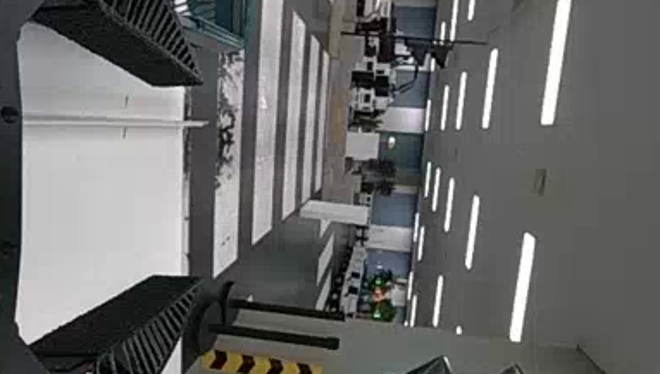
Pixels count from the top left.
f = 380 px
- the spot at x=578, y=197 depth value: 3.037 m
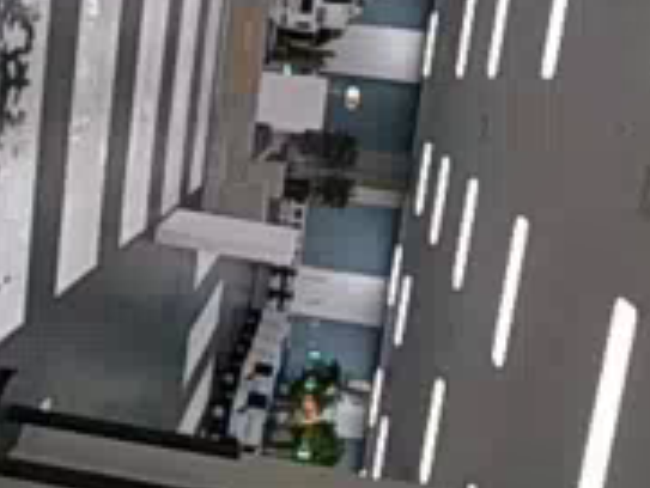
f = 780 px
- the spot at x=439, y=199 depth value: 10.894 m
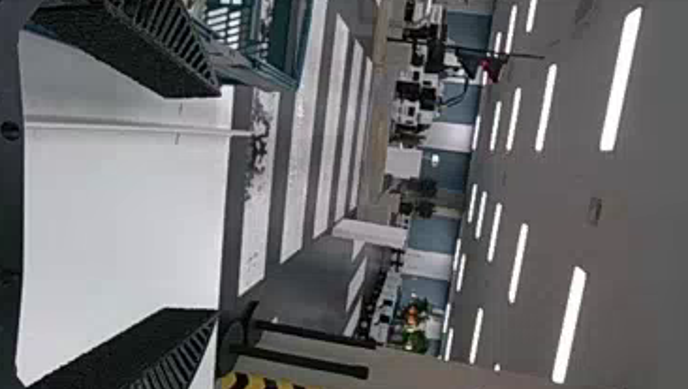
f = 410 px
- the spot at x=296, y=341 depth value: 3.114 m
